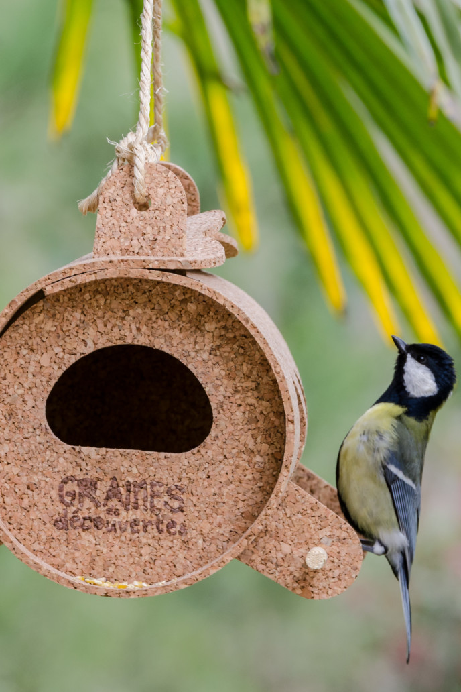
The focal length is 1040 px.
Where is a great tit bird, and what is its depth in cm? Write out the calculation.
Pixel: (394, 458)
Edge pixels: (408, 660), (413, 344)
Size in pixels = √((413 - 408)² + (660 - 344)²) = 316 px
Physical size ≈ 12.5 cm
Depth = focal length · physical size / size in pixels = 1040 · 12.5 / 316 = 41.1 cm
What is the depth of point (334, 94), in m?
0.474
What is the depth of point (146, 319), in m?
0.360
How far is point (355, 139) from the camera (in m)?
0.479
